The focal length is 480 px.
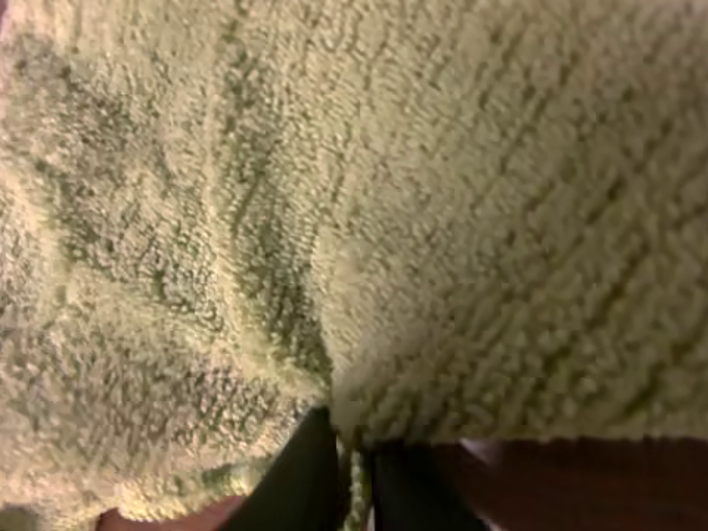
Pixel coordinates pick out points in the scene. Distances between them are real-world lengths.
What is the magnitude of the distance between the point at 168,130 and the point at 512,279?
0.257ft

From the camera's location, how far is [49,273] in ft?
0.391

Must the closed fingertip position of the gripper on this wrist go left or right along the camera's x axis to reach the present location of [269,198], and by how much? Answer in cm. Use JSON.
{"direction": "left", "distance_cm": 1.7}

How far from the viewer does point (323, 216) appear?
93 millimetres

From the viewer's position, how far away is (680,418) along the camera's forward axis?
0.070 meters

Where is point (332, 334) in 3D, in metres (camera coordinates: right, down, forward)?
(-0.004, 0.013, 0.094)

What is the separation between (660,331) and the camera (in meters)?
0.069

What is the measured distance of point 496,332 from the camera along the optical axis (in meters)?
0.080

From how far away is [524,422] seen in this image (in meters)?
0.081

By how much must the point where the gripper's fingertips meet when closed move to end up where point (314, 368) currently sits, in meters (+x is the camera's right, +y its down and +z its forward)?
(-0.008, -0.014, 0.002)

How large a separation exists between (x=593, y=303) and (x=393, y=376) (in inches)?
1.41

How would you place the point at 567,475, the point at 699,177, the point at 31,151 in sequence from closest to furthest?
the point at 699,177, the point at 567,475, the point at 31,151

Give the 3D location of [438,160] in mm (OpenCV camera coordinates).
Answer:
(15, -18, 83)

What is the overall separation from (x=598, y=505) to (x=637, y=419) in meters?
0.028

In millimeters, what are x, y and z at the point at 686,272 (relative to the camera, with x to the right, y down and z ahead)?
(47, 1, 67)

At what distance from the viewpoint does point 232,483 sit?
0.115 m

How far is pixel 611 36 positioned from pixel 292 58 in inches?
2.14

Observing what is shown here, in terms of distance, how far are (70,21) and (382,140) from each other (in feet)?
0.300

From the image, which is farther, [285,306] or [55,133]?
[55,133]

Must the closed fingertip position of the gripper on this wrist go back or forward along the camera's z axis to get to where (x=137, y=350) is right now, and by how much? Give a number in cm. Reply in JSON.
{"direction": "forward", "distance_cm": 1.8}

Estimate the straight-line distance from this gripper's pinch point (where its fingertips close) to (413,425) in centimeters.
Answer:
1.7

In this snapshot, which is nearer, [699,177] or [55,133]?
[699,177]

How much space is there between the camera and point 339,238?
92 millimetres

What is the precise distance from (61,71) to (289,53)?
0.067 m

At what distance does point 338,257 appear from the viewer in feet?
0.302

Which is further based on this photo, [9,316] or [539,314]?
[9,316]

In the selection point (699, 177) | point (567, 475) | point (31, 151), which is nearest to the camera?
point (699, 177)
